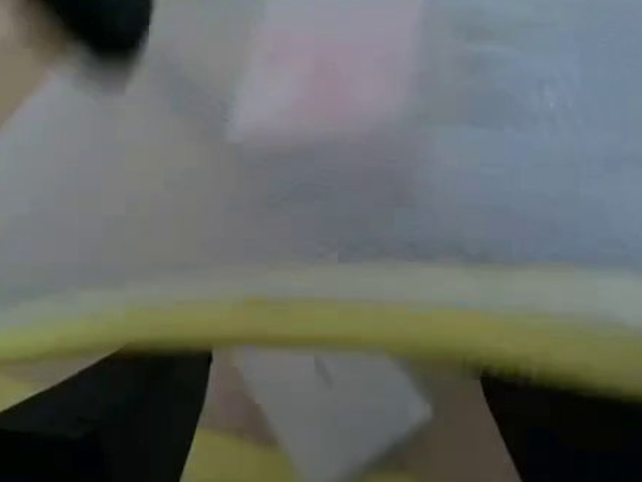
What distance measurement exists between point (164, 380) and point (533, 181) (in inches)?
5.58

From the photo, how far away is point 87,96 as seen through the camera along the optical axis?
8.73 inches

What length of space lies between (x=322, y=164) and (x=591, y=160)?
0.094 meters

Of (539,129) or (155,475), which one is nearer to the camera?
(155,475)

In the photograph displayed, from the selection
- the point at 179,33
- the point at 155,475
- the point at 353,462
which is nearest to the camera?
the point at 155,475

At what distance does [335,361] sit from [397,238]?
47mm

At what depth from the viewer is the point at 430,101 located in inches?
7.45

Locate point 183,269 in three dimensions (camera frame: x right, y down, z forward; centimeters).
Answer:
(-5.1, 1.1, 17.6)

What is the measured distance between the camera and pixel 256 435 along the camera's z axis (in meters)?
0.149

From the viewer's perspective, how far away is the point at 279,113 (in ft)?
0.647

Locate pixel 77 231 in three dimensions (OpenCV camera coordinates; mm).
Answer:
(-99, -4, 189)

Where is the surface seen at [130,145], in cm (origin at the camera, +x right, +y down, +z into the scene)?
(-8.3, -4.1, 20.5)

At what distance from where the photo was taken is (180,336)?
8.7 cm

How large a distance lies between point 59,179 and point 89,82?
0.184ft

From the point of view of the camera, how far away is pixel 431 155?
0.179 m

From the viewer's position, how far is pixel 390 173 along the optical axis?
178mm

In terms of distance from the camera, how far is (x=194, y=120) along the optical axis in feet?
0.669

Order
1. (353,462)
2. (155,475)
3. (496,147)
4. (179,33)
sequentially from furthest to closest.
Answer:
1. (179,33)
2. (496,147)
3. (353,462)
4. (155,475)

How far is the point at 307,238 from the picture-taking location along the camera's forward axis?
0.570 feet

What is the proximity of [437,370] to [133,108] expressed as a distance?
0.169 metres

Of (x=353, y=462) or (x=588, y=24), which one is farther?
(x=588, y=24)

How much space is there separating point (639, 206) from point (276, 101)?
137mm

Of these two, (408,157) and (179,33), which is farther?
(179,33)
